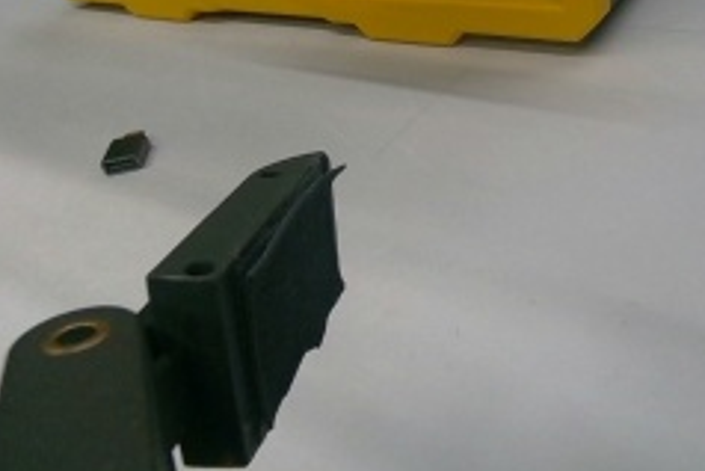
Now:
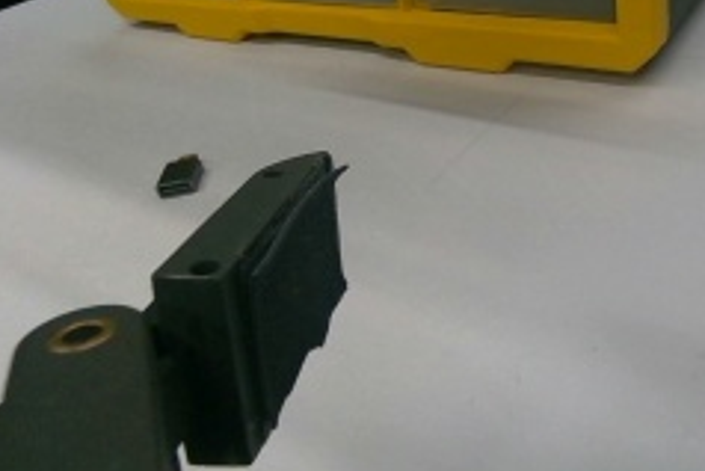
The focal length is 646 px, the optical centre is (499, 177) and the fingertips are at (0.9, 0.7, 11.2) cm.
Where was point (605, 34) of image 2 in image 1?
[549, 4]
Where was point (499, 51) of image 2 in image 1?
[448, 24]
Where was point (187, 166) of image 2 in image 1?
[133, 141]
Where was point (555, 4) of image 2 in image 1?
out of view
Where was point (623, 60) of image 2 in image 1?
[568, 30]
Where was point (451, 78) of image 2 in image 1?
[401, 52]
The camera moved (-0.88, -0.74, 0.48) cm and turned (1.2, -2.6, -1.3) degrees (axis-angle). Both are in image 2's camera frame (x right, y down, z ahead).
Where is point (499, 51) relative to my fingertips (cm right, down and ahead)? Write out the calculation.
Match in image 1: (448, 24)
Lens distortion: small
With the camera's turn undone = (448, 24) rotated by (-1.2, 2.6, 1.3) degrees = (481, 38)
Shift in x = 481 - 499 = -18 px
Pixels from centre = 481 - 499 = -18 px
Depth = (focal length * move right - pixels from centre * move ahead) / shift = (646 * (-0.88) - (-18) * 0.48) / (-18) = (-568.48 - (-8.64)) / (-18) = -559.84 / (-18) = 31.1 cm
Right of the camera = (x - centre x) * depth / focal length = (499 - 499) * 31.1 / 646 = 0.0 cm
Down from the camera = (y - centre y) * depth / focal length = (51 - 177) * 31.1 / 646 = -6.1 cm
Offset = (right, down, depth) - fingertips = (0.0, -6.1, 31.1) - (0.9, 0.7, 11.2) = (-0.9, -6.8, 19.9) cm
Between the fingers? no
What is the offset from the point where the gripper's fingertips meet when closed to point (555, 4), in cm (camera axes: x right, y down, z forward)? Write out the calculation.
Match in image 1: out of view, so can't triangulate
Depth by eye: about 29.5 cm
Right of the camera = (x - centre x) * depth / focal length = (555 - 499) * 29.5 / 646 = 2.6 cm
Down from the camera = (y - centre y) * depth / focal length = (4 - 177) * 29.5 / 646 = -7.9 cm
Offset = (right, down, depth) - fingertips = (2.6, -7.9, 29.5) - (0.9, 0.7, 11.2) = (1.7, -8.6, 18.3) cm
Between the fingers? no
